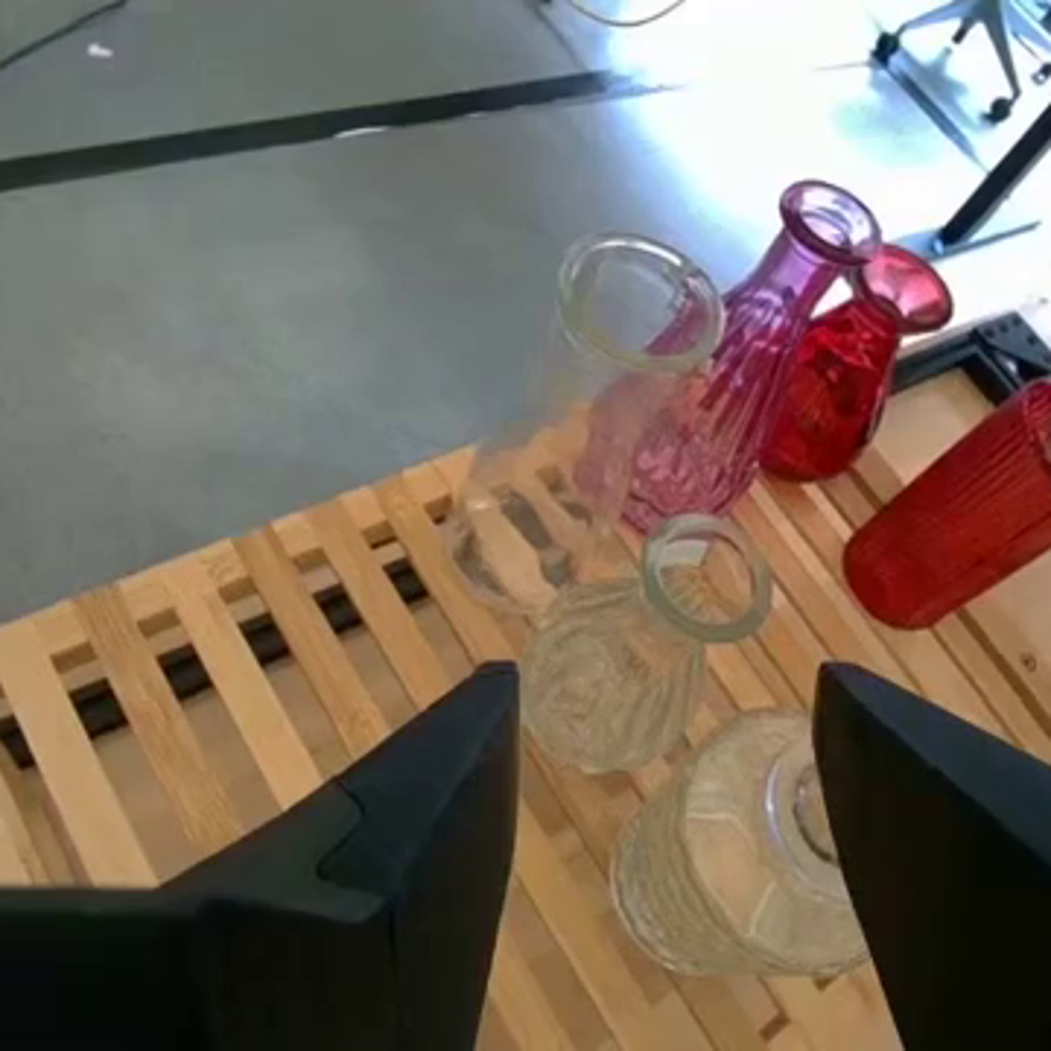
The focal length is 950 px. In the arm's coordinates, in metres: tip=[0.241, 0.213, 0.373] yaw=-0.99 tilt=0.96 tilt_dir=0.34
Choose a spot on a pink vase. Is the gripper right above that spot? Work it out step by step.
Pink vase: at (707, 433)
Where the gripper would land: (382, 972)
Offset right in the image ≈ 0.092 m
Offset up in the image ≈ 0.181 m
Image right, in the arm's axes = (cos(yaw), sin(yaw)) = (cos(-0.99), sin(-0.99)) = (0.549, -0.836)
Image up, in the arm's axes = (-sin(yaw), cos(yaw)) = (0.836, 0.549)
Move = offset right × image right + offset up × image up = 0.092 × (0.549, -0.836) + 0.181 × (0.836, 0.549) = (0.202, 0.022) m
New position = tip + move = (0.241, 0.213) + (0.202, 0.022) = (0.443, 0.235) m
Length of the move = √(0.202² + 0.022²) = 0.203 m
Lined up (within 0.02 m)? 0.203 ≥ 0.02, so no
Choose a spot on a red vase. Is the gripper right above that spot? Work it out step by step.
Red vase: at (1040, 471)
Where the gripper would land: (382, 972)
Offset right in the image ≈ 0.203 m
Offset up in the image ≈ 0.160 m
Image right, in the arm's axes = (cos(yaw), sin(yaw)) = (cos(-0.99), sin(-0.99)) = (0.549, -0.836)
Image up, in the arm's axes = (-sin(yaw), cos(yaw)) = (0.836, 0.549)
Move = offset right × image right + offset up × image up = 0.203 × (0.549, -0.836) + 0.160 × (0.836, 0.549) = (0.245, -0.082) m
New position = tip + move = (0.241, 0.213) + (0.245, -0.082) = (0.486, 0.131) m
Length of the move = √(0.245² + (-0.082)²) = 0.258 m
Lined up (within 0.02 m)? 0.258 ≥ 0.02, so no
